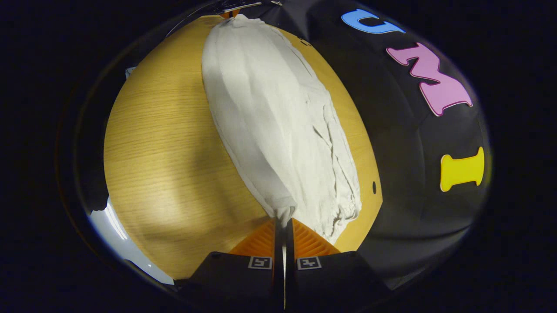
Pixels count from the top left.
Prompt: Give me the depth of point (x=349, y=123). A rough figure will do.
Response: 0.42 m.

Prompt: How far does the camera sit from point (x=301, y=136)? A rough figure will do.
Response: 0.20 m.

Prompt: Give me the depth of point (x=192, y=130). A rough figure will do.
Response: 0.11 m.

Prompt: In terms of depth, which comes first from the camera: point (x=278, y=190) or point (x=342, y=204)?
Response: Point (x=278, y=190).

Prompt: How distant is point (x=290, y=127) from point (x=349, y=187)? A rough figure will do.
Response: 0.20 m.

